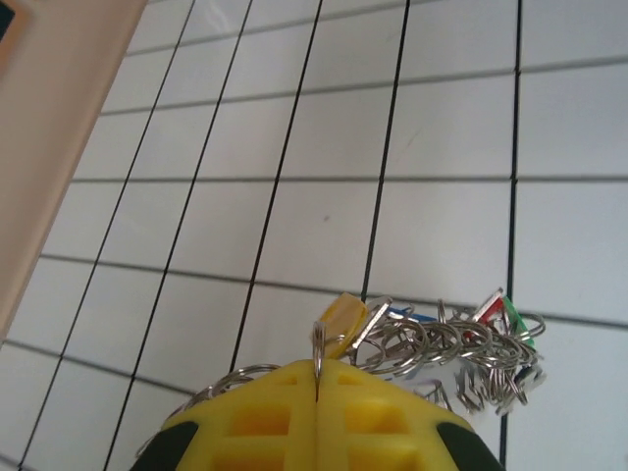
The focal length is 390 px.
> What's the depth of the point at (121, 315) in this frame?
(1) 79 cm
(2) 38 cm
2
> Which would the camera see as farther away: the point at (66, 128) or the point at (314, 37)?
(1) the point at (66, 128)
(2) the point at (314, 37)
1
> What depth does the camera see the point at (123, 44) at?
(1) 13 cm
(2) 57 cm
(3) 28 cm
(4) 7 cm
2
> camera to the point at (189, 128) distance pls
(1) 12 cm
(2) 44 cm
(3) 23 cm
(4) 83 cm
2
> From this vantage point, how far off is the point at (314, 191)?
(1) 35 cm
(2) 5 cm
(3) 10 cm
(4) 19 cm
1
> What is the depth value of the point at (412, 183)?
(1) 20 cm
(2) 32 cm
2
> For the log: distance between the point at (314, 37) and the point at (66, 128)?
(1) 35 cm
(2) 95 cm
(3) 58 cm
1
